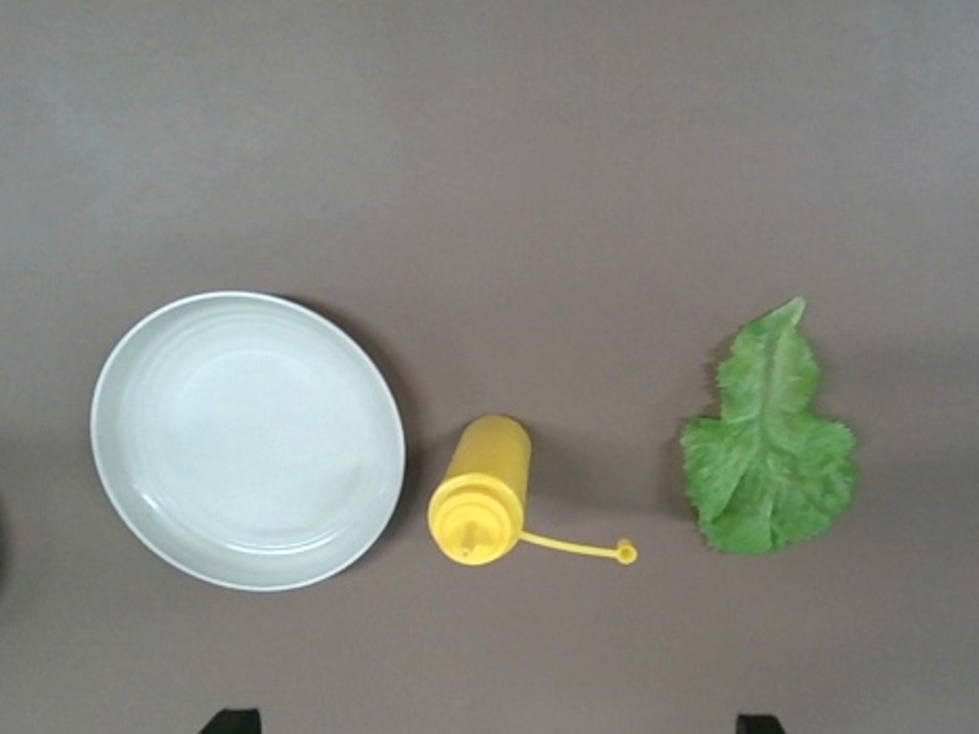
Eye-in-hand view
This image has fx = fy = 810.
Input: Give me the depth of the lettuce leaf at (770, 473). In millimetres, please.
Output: Roughly 530 millimetres from the viewpoint.
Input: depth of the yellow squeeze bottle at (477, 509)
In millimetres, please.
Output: The yellow squeeze bottle at (477, 509) sits about 390 millimetres away.
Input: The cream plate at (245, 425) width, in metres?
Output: About 0.197 metres.
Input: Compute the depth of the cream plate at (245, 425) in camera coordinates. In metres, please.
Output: That's 0.529 metres.
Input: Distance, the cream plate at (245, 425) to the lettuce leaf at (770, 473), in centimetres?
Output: That's roughly 34.5 centimetres.
